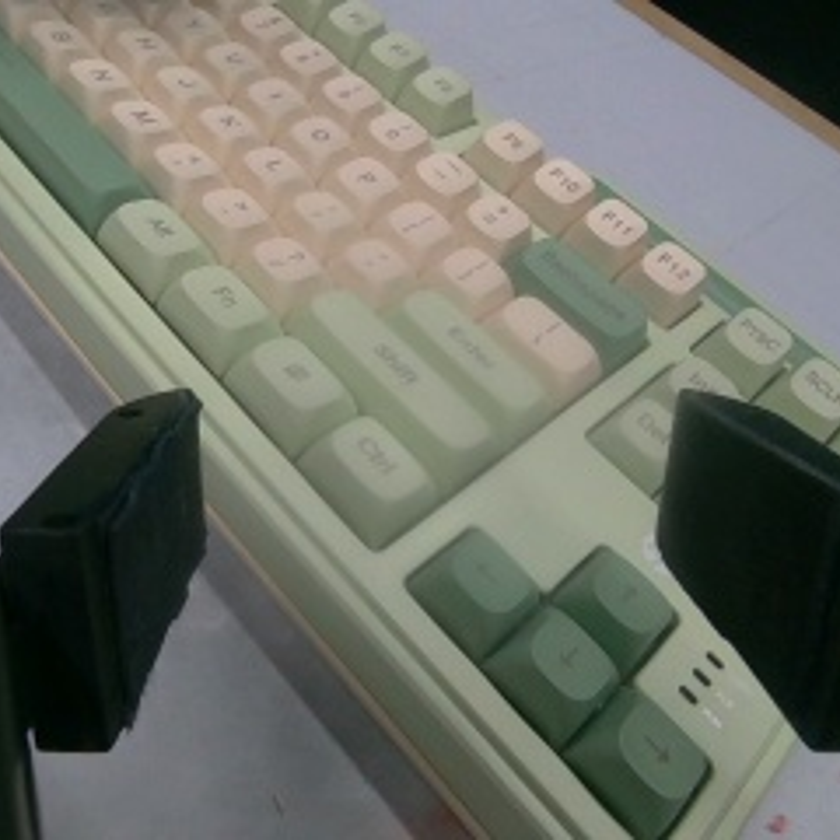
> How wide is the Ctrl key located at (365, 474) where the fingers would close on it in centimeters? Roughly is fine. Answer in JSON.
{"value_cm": 2}
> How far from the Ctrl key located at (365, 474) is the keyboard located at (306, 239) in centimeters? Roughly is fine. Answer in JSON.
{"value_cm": 7}
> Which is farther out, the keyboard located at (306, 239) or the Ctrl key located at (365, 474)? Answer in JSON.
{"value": "keyboard"}
